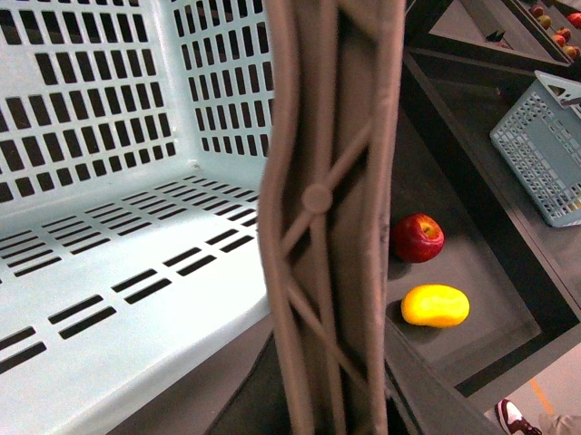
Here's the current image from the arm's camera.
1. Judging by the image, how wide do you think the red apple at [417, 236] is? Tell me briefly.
Approximately 3.3 inches.
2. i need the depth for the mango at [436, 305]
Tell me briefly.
Maybe 20.3 inches.
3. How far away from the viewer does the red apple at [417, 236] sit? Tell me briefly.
About 22.3 inches from the camera.
